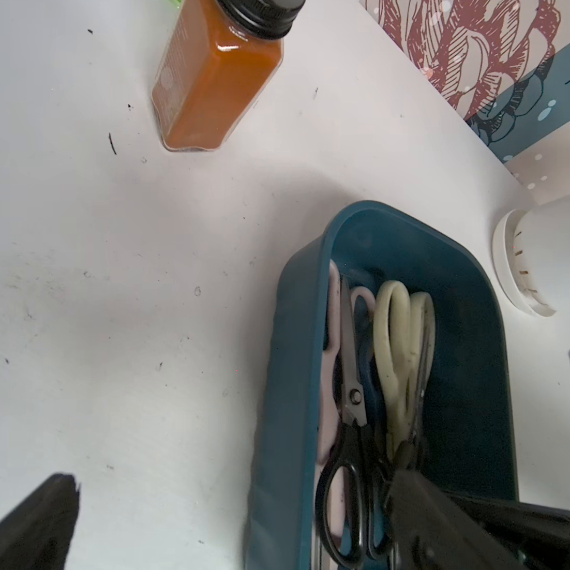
Need to know: does aligning with the dark teal storage box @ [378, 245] require a leftward move of the jaws? -> no
Determine the axial distance between the fingertips and the orange spice jar. -> 0.125 meters
I need to point straight at the orange spice jar. How much left/right, how much up/down? -> 0.006 meters to the left and 0.105 meters up
Along the tool's pointing axis, how far past the tip is the dark teal storage box? -> 0.169 meters
